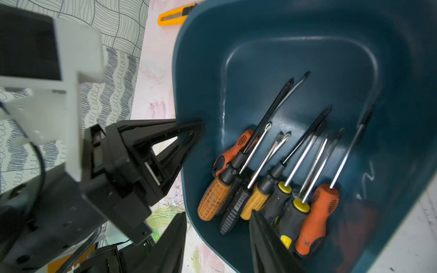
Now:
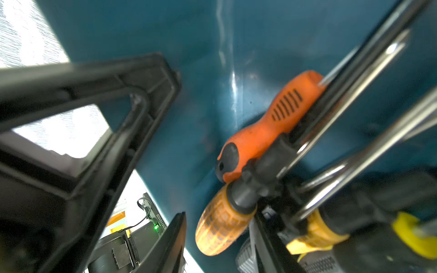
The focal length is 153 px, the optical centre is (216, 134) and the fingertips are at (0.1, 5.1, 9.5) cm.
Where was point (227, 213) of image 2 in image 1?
[219, 185]
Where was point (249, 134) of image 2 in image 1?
[229, 151]
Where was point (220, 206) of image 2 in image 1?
[215, 183]
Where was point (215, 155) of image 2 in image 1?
[212, 164]
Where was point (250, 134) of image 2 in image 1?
[230, 151]
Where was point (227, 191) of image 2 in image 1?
[219, 176]
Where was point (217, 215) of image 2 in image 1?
[213, 188]
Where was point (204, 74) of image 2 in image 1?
[214, 125]
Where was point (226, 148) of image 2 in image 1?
[219, 158]
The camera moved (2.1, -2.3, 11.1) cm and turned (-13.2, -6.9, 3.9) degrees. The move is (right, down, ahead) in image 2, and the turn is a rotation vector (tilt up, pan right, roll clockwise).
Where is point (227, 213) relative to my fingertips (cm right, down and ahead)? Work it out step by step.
In image 1: (219, 185)
Lens distortion: small
Without the rotation = (219, 185) rotated by (13.2, 6.9, -3.9) degrees = (239, 147)
Parallax in y = 147 - 213 = -66 px
Pixels from centre = 147 - 134 = 13 px
Depth = (focal length * move down - pixels from centre * move ahead) / parallax = (153 * (-2.3) - 13 * 11.1) / (-66) = (-351.9 - 144.3) / (-66) = -496.2 / (-66) = 7.5 cm
Right of the camera ~ 0.6 cm
Down from the camera ~ 3.7 cm
From the fingertips = (right, down, depth) - fingertips = (0.6, 3.7, 7.5) - (0.1, 5.1, 9.5) = (0.5, -1.4, -2.0) cm
If I closed now, would that point be between the fingertips? no
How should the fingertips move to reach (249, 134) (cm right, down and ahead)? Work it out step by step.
In image 1: (229, 151)
Lens distortion: small, but non-square pixels can throw off triangulation
Depth by eye ~ 8.2 cm
Right of the camera = (x - centre x) * depth / focal length = (249 - 216) * 8.2 / 153 = 1.8 cm
Down from the camera = (y - centre y) * depth / focal length = (134 - 134) * 8.2 / 153 = 0.0 cm
From the fingertips = (right, down, depth) - fingertips = (1.8, 0.0, 8.2) - (0.1, 5.1, 9.5) = (1.7, -5.1, -1.3) cm
If I closed now, would that point be between the fingertips? no
